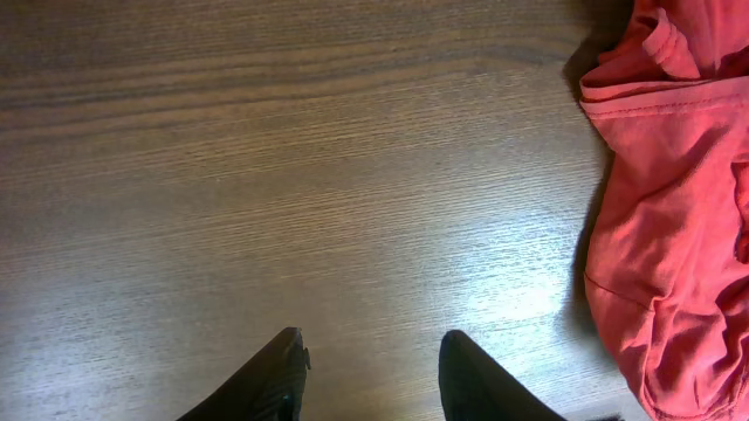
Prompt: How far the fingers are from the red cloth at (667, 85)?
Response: About 23.1 cm.

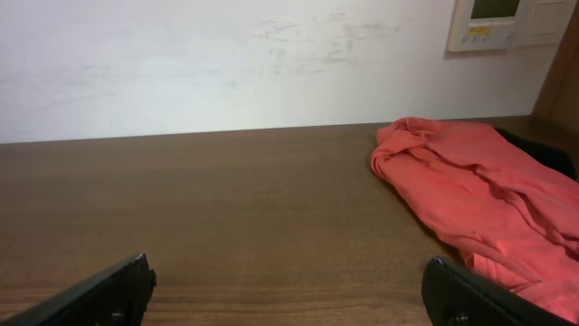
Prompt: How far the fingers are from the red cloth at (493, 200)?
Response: About 37.8 cm.

